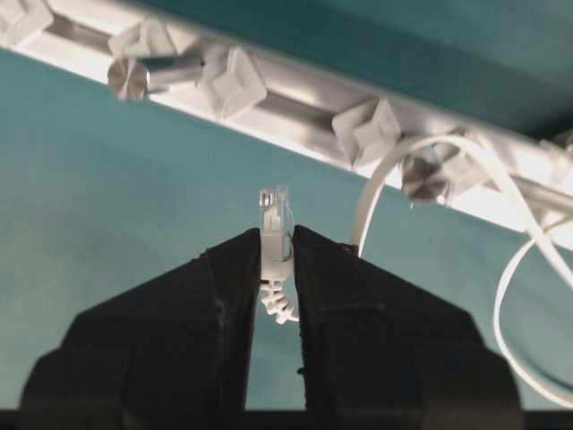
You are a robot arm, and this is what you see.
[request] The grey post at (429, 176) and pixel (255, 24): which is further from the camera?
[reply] Pixel (255, 24), by depth.
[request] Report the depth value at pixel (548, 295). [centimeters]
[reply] Around 23.8 cm.
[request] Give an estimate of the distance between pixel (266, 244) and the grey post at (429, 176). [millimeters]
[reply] My estimate is 46 mm.
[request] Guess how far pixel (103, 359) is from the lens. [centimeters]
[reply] I'd say 7.3 cm.
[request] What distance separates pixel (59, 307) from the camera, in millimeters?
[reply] Roughly 276 mm from the viewpoint.
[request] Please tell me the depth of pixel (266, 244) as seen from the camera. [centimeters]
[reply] Close to 15.8 cm.
